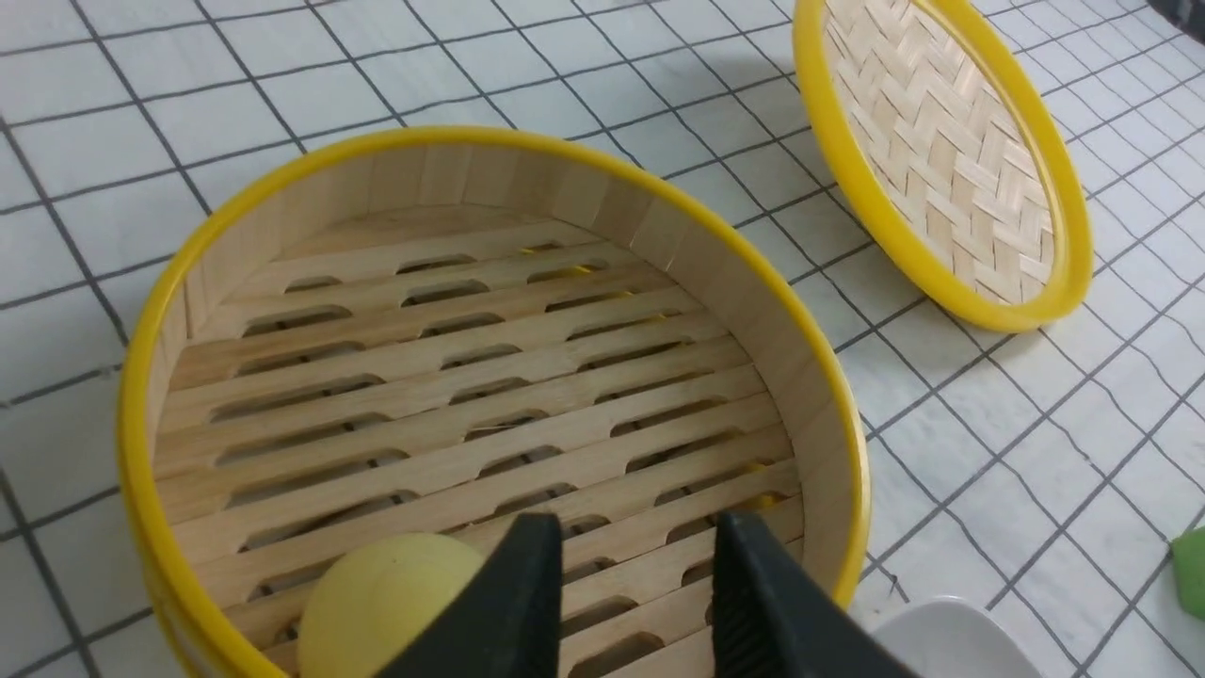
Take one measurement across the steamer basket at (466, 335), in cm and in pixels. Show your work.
Physical size ≈ 20.8 cm
Opposite edges: (122, 400), (853, 404)
Size in pixels = sqrt((853 - 122)^2 + (404 - 400)^2) = 731 px
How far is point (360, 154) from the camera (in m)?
0.28
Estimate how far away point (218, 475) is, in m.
0.23
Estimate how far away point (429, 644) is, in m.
0.08
